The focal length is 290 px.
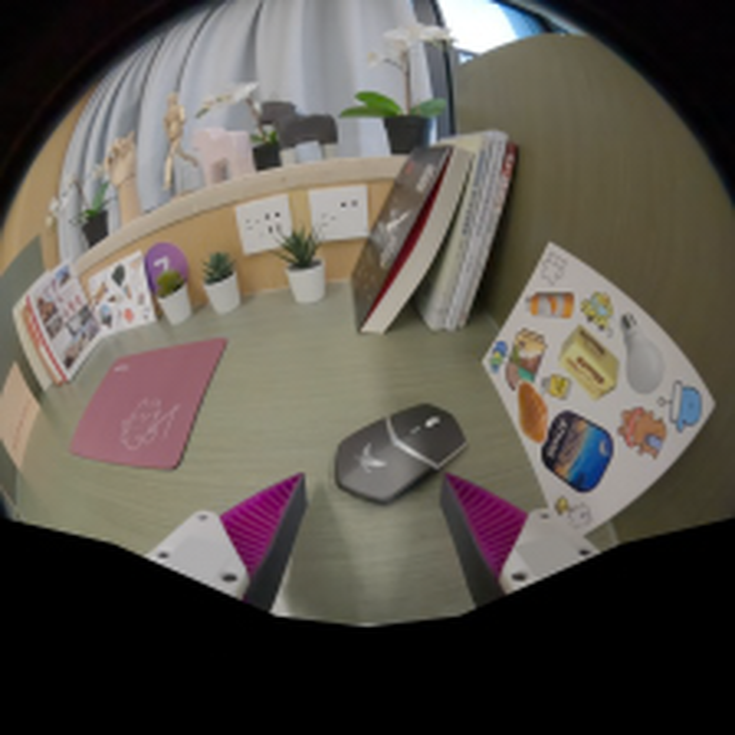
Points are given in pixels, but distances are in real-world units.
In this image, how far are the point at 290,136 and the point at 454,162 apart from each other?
33.2 centimetres

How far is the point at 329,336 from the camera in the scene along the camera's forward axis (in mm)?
354

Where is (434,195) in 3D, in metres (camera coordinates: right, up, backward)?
(0.066, 0.171, -0.244)

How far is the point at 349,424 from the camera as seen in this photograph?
0.249 m

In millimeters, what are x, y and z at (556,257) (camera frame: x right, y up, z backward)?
(167, 97, -201)

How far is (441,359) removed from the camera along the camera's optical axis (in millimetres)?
308

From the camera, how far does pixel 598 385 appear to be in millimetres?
151

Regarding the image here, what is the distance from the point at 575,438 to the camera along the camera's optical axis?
0.534 ft

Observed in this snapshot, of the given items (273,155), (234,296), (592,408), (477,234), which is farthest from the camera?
(273,155)

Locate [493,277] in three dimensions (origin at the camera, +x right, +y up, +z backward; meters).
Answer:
(0.164, 0.117, -0.339)

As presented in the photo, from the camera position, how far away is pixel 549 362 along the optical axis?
20.4cm

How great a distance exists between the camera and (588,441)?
150 mm

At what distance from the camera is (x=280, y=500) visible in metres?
0.124

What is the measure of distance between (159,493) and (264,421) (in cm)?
13.2

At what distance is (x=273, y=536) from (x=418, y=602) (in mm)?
113

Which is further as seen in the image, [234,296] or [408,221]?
[234,296]

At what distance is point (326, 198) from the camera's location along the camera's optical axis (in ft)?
1.256

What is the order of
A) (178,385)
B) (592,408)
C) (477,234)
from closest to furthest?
(592,408) < (477,234) < (178,385)

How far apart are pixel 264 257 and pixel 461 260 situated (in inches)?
12.63

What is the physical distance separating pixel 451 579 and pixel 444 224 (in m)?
0.310

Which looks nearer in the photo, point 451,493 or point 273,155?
point 451,493

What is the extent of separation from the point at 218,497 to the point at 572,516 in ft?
0.899
